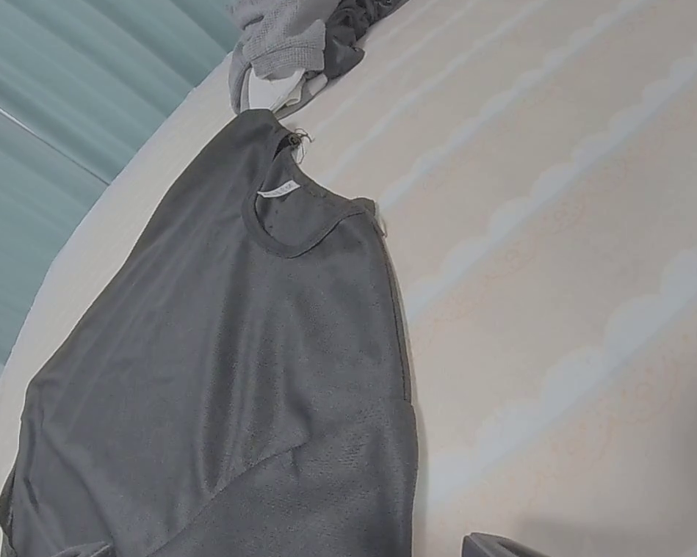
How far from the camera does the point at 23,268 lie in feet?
5.33

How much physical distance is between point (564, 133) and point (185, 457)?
28.6cm

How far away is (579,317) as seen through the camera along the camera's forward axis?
13.5cm

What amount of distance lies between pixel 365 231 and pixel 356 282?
0.04 metres

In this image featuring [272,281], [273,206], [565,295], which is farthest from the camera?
[273,206]

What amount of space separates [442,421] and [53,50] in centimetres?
180.3

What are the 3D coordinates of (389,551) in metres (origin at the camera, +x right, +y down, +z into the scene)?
(0.018, 0.096, 0.115)

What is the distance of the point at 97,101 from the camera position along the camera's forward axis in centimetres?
132.1

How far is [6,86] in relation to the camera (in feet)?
3.67

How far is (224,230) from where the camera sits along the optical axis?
1.103ft

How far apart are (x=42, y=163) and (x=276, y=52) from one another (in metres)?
1.65

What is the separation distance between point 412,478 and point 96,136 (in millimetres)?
1821

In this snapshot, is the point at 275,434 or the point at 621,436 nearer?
the point at 621,436

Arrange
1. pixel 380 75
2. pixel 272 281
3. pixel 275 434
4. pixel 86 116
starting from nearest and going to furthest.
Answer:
pixel 275 434 → pixel 272 281 → pixel 380 75 → pixel 86 116

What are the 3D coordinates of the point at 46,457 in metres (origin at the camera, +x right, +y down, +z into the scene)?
(-0.352, 0.199, 0.323)

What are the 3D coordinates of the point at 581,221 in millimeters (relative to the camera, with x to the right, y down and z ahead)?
(100, -27, 157)

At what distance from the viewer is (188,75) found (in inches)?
55.09

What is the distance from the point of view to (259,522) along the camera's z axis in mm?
148

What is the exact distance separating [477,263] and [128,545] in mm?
270

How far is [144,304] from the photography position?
362 mm

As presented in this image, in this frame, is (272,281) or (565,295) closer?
(565,295)

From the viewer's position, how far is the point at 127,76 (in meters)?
1.31

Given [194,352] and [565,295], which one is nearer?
[565,295]
